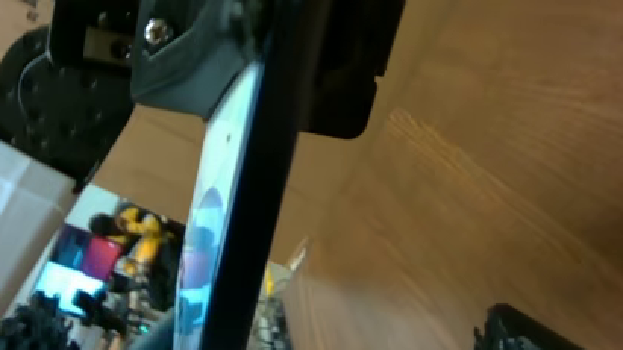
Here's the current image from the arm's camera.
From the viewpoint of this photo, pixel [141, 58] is 5 inches away.
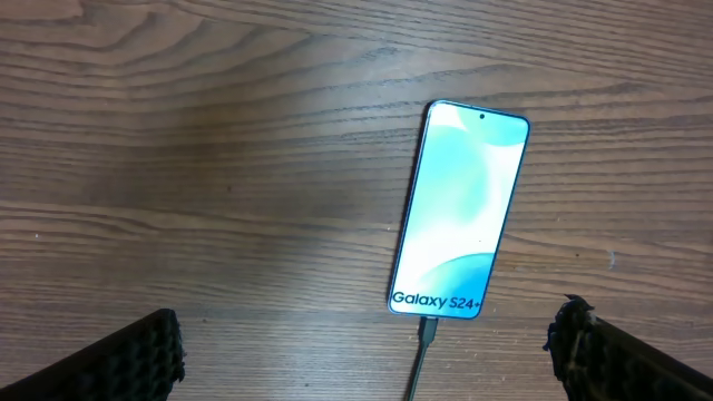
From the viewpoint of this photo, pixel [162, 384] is 3 inches away.
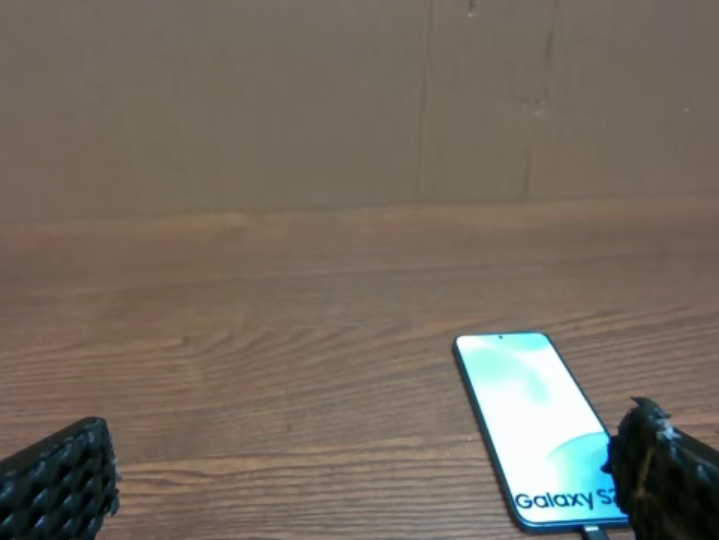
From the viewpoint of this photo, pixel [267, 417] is 13 inches away.
